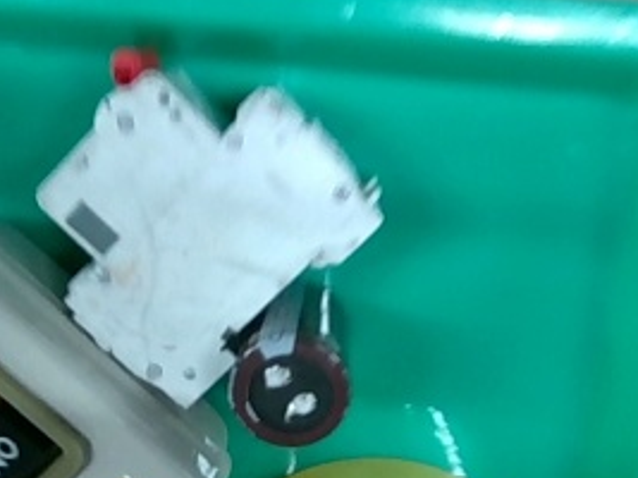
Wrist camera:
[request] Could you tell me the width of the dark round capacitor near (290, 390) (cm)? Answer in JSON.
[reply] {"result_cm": 2.7}
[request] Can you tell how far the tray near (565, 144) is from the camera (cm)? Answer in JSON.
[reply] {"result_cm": 25.7}
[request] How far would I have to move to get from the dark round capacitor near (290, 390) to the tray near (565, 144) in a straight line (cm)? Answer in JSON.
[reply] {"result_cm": 10.5}
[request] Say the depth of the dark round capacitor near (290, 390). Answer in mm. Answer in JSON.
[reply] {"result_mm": 228}
